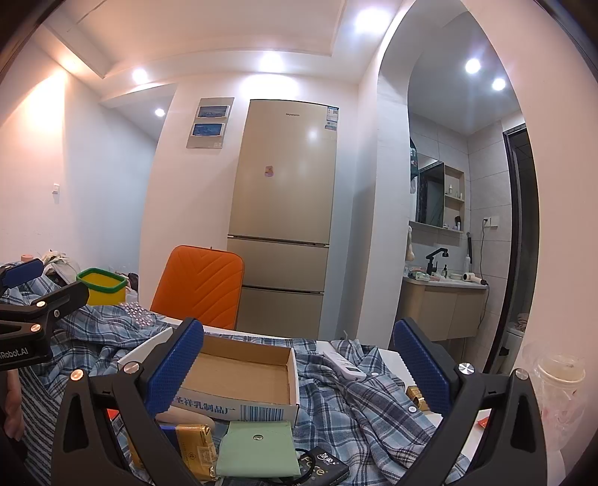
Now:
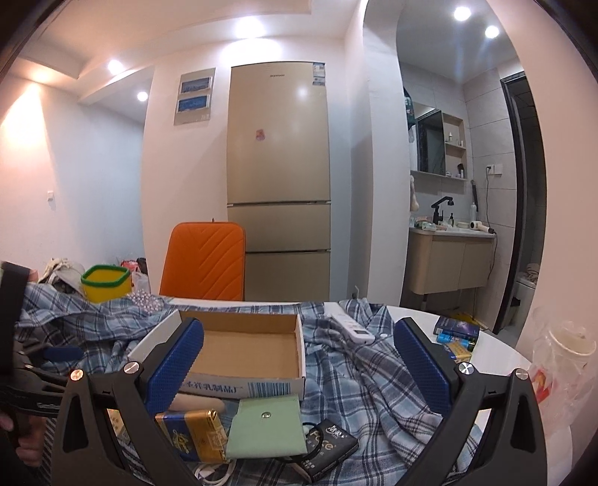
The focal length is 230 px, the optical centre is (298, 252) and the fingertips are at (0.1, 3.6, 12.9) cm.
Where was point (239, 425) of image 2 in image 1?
[230, 444]
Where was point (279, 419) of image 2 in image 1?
[271, 442]
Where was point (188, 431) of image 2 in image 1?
[178, 444]
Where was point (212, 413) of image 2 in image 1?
[205, 428]
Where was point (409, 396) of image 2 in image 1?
[399, 429]
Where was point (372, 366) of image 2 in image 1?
[363, 401]
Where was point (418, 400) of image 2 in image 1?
[408, 433]
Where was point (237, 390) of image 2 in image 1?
[229, 411]
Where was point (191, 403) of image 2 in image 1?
[183, 417]
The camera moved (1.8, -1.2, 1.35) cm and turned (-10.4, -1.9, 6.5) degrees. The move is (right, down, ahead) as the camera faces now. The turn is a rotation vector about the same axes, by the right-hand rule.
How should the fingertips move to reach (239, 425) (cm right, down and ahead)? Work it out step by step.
Match in image 1: (230, 444)
Lens distortion: too large to triangulate
Depth ~ 17.4 cm
Right of the camera ~ -5.8 cm
Down from the camera ~ 17.2 cm
Offset = (right, down, depth) - fingertips = (-5.8, 17.2, 17.4) - (0.1, 3.6, 12.9) = (-5.9, 13.6, 4.5) cm
Would closing now pinch that exact spot? no
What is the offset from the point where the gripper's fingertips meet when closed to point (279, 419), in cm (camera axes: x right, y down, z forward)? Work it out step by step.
Match in image 1: (271, 442)
Lens distortion: too large to triangulate
Depth ~ 18.4 cm
Right of the camera ~ -2.0 cm
Down from the camera ~ 16.7 cm
Offset = (right, down, depth) - fingertips = (-2.0, 16.7, 18.4) - (0.1, 3.6, 12.9) = (-2.1, 13.1, 5.5) cm
Would closing now pinch that exact spot? no
